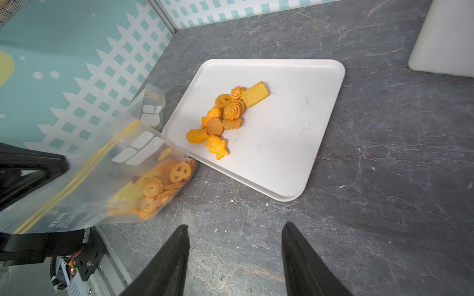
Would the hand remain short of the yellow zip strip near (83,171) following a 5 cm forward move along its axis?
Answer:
yes
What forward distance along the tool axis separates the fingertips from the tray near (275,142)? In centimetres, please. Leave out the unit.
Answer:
22.1
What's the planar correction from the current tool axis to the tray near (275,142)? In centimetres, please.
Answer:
7.8 to the right, 5.1 down
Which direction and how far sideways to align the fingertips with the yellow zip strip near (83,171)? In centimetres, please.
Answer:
17.6 to the left
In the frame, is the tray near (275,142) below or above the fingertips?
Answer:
above
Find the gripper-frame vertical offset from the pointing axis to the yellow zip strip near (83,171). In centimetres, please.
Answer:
2.5 down
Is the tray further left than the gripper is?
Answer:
no
